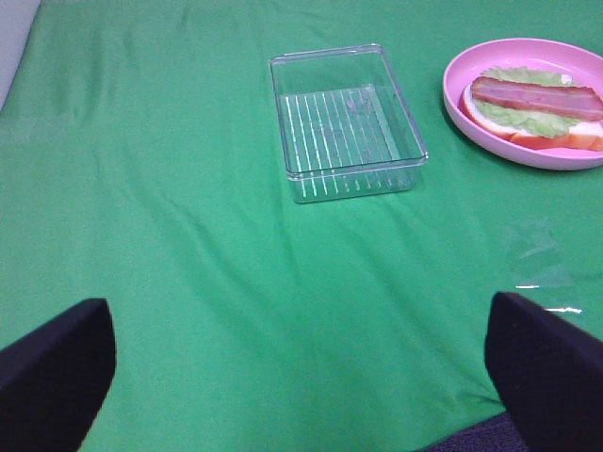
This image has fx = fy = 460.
The lettuce seen at (537,122) sideways from the fingers: how far? Give it in millimeters. Positive means right.

248

How far forward, along the gripper's axis, is the lettuce seen at (537,122) from the tips of the jaws? Give it in millimeters.

372

